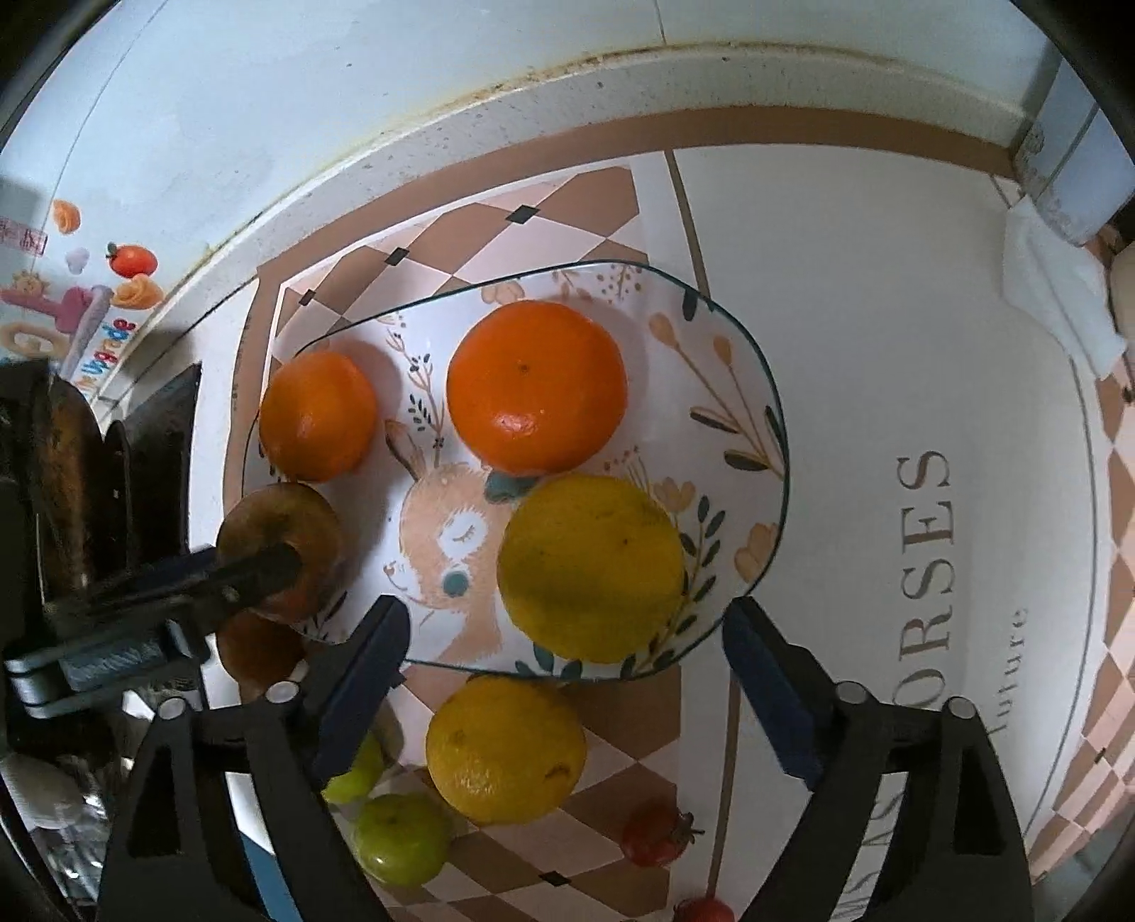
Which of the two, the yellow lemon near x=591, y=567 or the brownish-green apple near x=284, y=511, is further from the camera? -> brownish-green apple
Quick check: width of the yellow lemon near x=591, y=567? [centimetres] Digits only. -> 5.5
